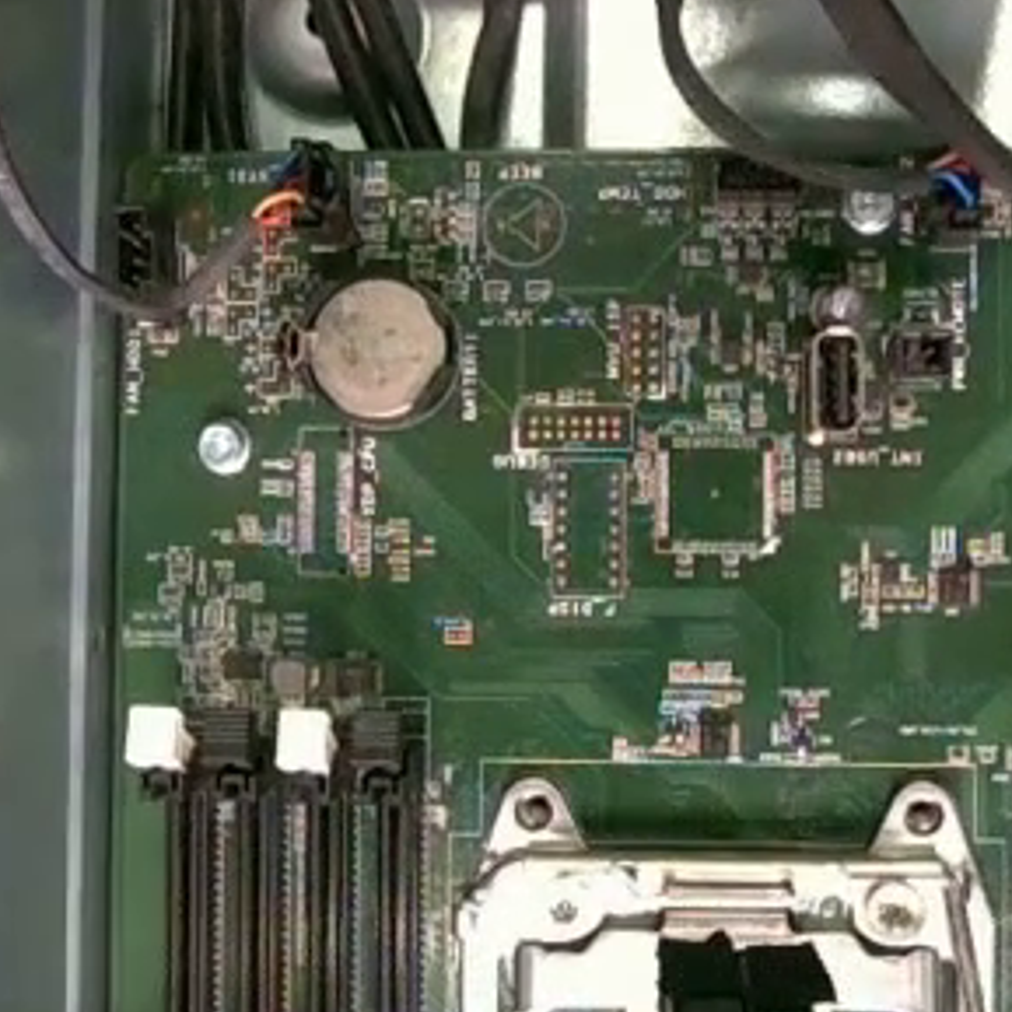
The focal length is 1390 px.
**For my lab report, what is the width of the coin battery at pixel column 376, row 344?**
2.0 centimetres

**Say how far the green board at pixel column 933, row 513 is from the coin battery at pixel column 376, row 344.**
8.3 centimetres

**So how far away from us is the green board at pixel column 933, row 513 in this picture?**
20.0 centimetres

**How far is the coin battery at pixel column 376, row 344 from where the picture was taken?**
19.8 centimetres

